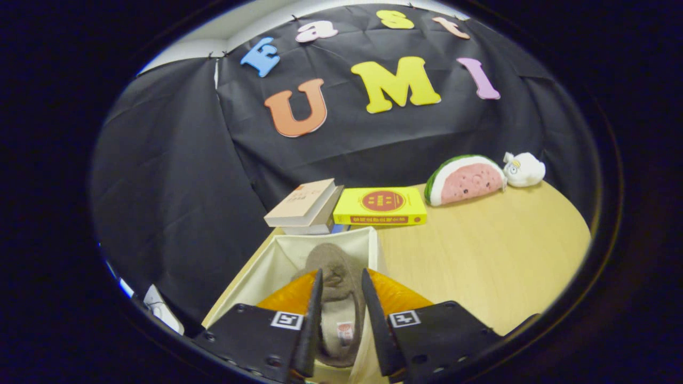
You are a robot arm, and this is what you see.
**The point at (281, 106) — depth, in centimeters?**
74.2 centimeters

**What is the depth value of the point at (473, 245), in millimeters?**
313 millimeters

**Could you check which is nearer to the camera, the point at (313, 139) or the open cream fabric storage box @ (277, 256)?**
the open cream fabric storage box @ (277, 256)

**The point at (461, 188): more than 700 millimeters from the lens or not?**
no

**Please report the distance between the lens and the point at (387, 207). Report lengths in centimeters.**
50.6 centimeters

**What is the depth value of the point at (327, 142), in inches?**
31.5 inches

